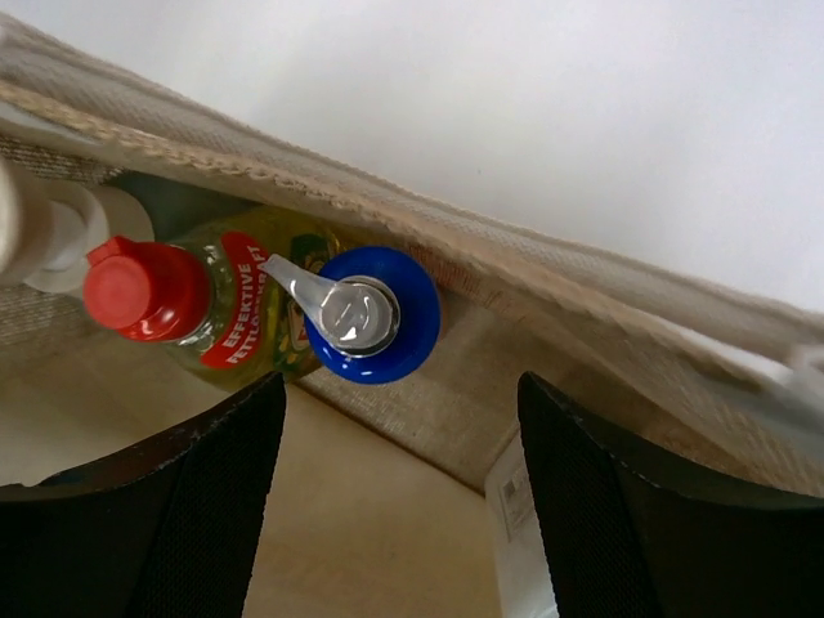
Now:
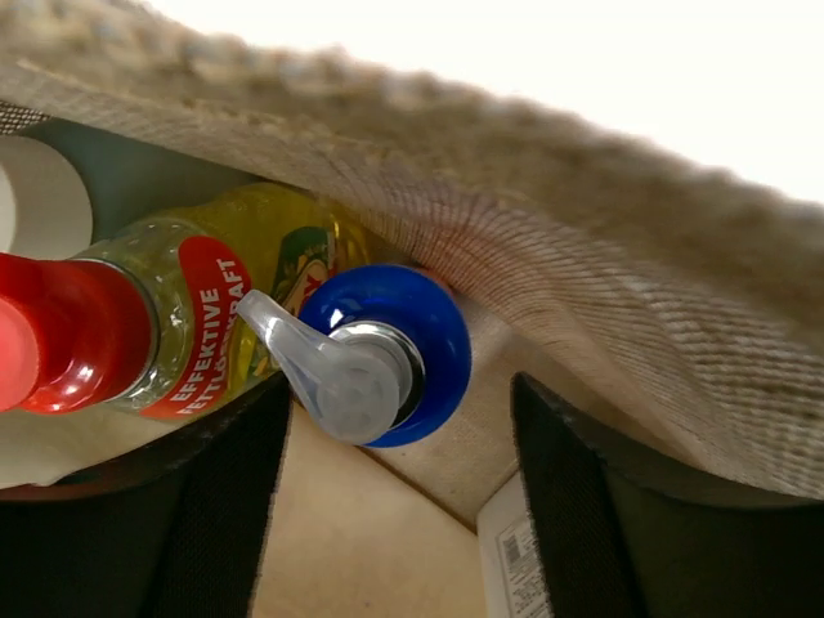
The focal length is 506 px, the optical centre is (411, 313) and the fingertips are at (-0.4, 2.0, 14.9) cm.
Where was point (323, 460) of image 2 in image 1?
[344, 442]
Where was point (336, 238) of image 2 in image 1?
[336, 248]
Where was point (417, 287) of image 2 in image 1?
[394, 259]
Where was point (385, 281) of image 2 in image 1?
[372, 256]
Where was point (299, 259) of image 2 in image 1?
[306, 257]
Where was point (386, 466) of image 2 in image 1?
[401, 446]
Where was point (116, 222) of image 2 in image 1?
[171, 237]
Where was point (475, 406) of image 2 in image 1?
[470, 383]
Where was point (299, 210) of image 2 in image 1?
[303, 220]
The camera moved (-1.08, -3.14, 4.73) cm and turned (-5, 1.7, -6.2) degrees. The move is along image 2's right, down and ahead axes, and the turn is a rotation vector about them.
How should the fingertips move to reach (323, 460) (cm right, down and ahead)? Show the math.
In image 1: (344, 442)
Lens distortion: small
With the camera's turn undone = (344, 442) rotated by (5, -1.7, 6.2) degrees = (319, 388)
Parallax in y = 388 - 460 = -72 px
Pixels from centre = 388 - 313 = 75 px
Depth = (focal length * move down - pixels from centre * move ahead) / parallax = (506 * (-3.14) - 75 * 4.73) / (-72) = (-1588.84 - 354.75) / (-72) = -1943.59 / (-72) = 27.0 cm
Right of the camera = (x - centre x) * depth / focal length = (323 - 411) * 27.0 / 506 = -4.7 cm
Down from the camera = (y - centre y) * depth / focal length = (460 - 313) * 27.0 / 506 = 7.8 cm
Offset = (right, down, depth) - fingertips = (-4.7, 7.8, 27.0) - (-0.4, 2.0, 14.9) = (-4.3, 5.8, 12.1) cm
Between the fingers? no
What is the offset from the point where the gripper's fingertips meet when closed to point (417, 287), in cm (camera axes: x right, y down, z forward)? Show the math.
In image 1: (394, 259)
Lens distortion: small
With the camera's turn undone = (394, 259) rotated by (5, -1.7, 6.2) degrees = (387, 211)
Parallax in y = 211 - 287 = -76 px
Pixels from centre = 211 - 313 = -102 px
Depth = (focal length * move down - pixels from centre * move ahead) / parallax = (506 * (-3.14) - (-102) * 4.73) / (-76) = (-1588.84 - (-482.46)) / (-76) = -1106.38 / (-76) = 14.6 cm
Right of the camera = (x - centre x) * depth / focal length = (417 - 411) * 14.6 / 506 = 0.2 cm
Down from the camera = (y - centre y) * depth / focal length = (287 - 313) * 14.6 / 506 = -0.8 cm
Offset = (right, down, depth) - fingertips = (0.2, -0.8, 14.6) - (-0.4, 2.0, 14.9) = (0.6, -2.8, -0.3) cm
Between the fingers? no
